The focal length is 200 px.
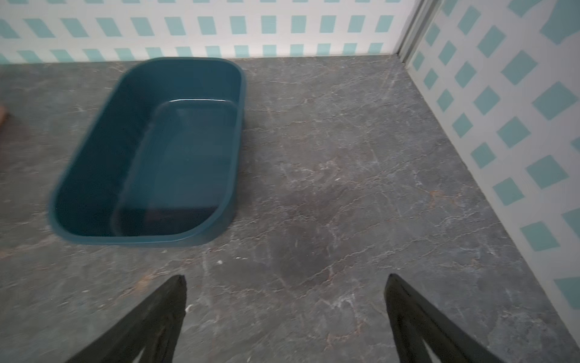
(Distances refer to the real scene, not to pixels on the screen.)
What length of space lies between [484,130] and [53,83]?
0.720 meters

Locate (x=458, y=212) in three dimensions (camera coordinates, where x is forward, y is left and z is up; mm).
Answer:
(261, -223, -46)

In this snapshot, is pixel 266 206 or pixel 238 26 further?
pixel 238 26

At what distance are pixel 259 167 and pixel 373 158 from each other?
0.167 m

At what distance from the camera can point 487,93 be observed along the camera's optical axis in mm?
309

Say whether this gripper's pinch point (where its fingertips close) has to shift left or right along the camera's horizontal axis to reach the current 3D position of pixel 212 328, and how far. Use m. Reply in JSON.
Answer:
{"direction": "left", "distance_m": 0.067}

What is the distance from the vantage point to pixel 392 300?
0.291ft

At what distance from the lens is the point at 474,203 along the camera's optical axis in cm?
26.7

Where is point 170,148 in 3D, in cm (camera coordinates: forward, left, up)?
(28.8, 16.3, 3.4)

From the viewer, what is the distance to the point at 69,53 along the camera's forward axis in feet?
1.337

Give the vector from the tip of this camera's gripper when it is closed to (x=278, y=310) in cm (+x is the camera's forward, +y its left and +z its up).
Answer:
(10.6, 0.5, -7.6)

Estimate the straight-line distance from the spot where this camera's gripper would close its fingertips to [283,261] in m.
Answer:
0.135

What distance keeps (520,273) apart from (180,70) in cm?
49.1

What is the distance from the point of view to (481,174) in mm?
326

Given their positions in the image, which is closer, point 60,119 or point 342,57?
point 60,119

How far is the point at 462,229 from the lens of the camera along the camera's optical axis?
24.9 cm

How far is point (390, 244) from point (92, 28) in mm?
604

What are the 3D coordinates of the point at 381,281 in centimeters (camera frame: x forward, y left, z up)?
(21.7, -10.4, -10.7)

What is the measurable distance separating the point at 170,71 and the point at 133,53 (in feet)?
0.702

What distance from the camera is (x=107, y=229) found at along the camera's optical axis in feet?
0.728

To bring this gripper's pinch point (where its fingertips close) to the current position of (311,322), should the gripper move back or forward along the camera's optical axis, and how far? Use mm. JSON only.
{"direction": "forward", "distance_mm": 102}

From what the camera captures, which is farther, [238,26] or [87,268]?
[238,26]

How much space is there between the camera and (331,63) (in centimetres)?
41.1

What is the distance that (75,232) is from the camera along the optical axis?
0.582 ft

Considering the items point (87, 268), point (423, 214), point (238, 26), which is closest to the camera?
point (87, 268)

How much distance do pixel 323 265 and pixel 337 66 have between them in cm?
35.4

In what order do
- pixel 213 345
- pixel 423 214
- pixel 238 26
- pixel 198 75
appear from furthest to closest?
pixel 238 26, pixel 198 75, pixel 423 214, pixel 213 345
